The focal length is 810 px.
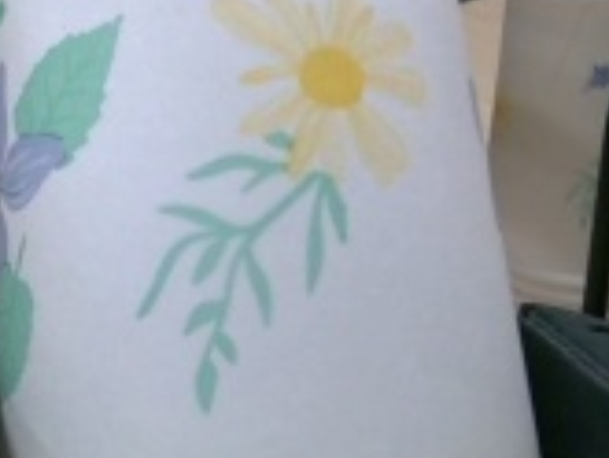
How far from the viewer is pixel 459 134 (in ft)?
0.23

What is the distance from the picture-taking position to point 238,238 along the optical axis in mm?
59

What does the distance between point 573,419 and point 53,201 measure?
1.99 inches

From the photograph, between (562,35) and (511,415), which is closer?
(511,415)

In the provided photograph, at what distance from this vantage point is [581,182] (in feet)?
0.75

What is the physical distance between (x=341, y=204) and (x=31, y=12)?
0.03 m

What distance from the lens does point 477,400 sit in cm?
6.4

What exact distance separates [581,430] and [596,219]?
15.3 cm

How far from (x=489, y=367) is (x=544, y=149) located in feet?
0.57

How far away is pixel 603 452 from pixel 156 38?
2.01 inches

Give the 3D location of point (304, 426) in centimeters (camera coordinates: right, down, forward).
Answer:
(0.0, 1.4, 5.7)

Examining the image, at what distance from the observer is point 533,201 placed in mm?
238

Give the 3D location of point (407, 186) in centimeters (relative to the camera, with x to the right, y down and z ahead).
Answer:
(0.8, -0.3, 6.5)

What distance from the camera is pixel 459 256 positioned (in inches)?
2.62

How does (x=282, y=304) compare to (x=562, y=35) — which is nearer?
(x=282, y=304)

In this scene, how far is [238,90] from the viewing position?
0.06 meters

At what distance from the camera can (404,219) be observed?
0.06 m

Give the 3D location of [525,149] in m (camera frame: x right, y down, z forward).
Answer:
(0.060, -0.021, 0.234)

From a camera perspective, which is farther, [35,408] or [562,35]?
[562,35]

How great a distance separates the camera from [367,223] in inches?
2.45
